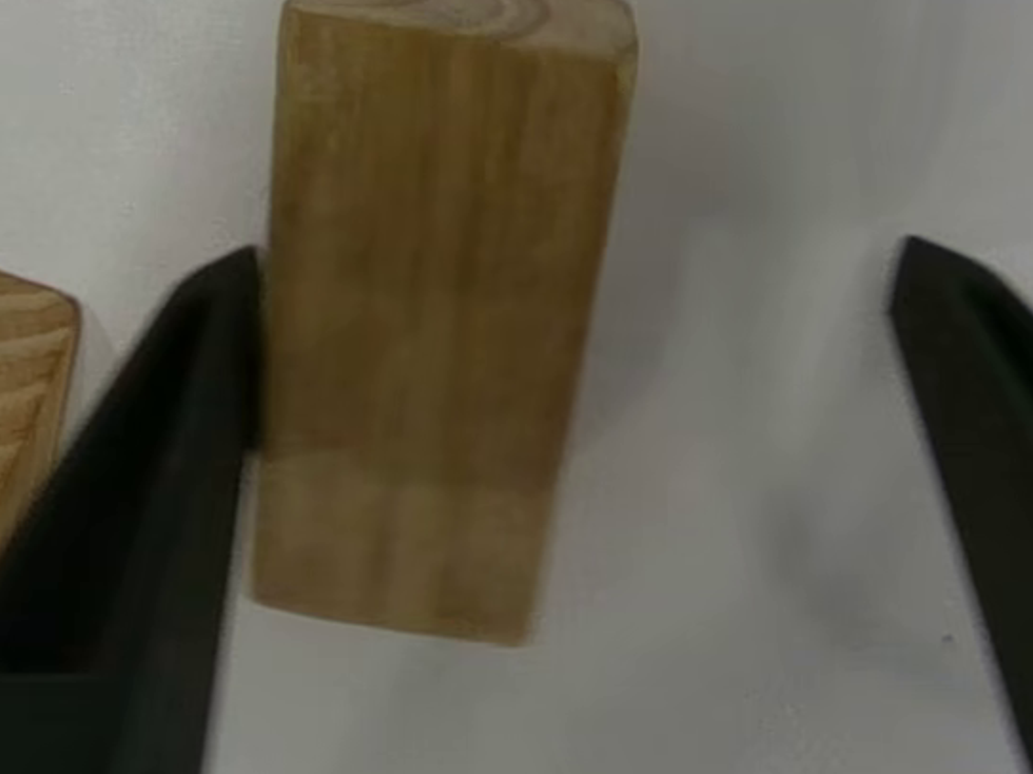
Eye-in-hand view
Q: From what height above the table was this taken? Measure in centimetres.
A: 12.9 cm
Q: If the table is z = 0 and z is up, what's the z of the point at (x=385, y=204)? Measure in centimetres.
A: 2.9 cm
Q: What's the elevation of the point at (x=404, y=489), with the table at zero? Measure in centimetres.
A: 2.8 cm
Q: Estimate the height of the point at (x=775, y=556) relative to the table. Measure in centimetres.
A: 0.0 cm
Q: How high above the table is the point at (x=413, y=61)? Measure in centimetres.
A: 2.9 cm
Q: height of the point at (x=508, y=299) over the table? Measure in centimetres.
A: 2.9 cm
